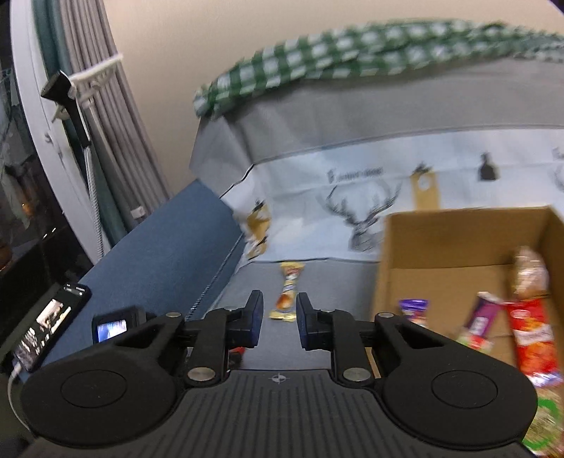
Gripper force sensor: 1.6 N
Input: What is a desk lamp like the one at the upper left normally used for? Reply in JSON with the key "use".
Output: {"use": "lighting up a work area"}
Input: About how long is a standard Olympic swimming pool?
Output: 50 metres
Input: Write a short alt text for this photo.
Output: A black robot gripper reaches over a grey surface with a gold and white item ahead of it and deer-patterned fabric behind.
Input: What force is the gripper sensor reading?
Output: The gripper force sensor reads 1.6 N.
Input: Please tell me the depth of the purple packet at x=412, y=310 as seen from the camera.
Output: Looking through the camera, the purple packet at x=412, y=310 is about 0.316 meters away.
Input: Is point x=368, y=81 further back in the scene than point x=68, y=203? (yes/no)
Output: No
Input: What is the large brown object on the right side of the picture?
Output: It is an open box with colourful packets in it.
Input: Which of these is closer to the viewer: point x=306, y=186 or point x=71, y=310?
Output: Of point x=306, y=186 and point x=71, y=310, nearest the camera position is point x=71, y=310.
